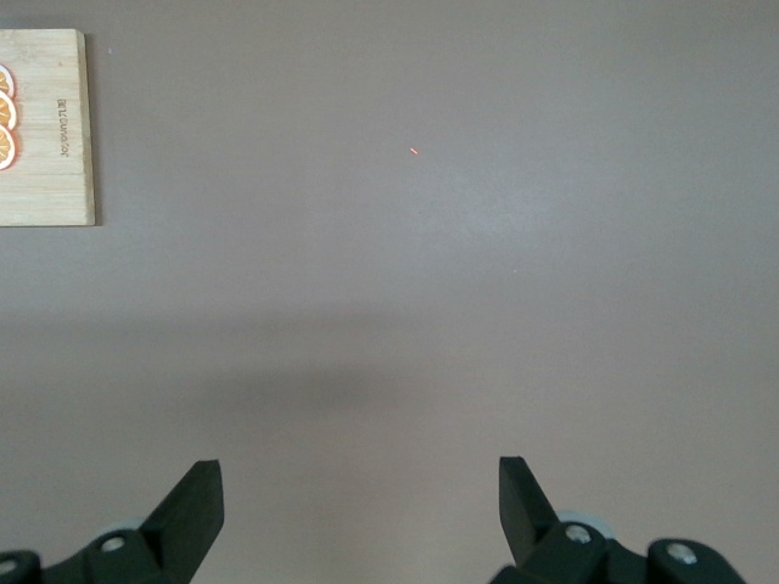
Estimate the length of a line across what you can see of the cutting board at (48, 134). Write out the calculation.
Real span ≈ 23.5 cm
Opposite edges: (48, 29), (48, 225)
Span in the image = 225 − 29 = 196 px
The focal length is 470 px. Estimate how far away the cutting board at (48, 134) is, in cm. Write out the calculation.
Depth = focal length × real span ÷ span in the image = 470 × 23.5 ÷ 196 = 56.4 cm
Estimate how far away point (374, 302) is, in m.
0.599
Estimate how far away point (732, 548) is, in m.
0.609
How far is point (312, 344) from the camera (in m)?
0.608
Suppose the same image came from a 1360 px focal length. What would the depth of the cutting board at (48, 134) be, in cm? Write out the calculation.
Depth = focal length × real span ÷ span in the image = 1360 × 23.5 ÷ 196 = 163.1 cm
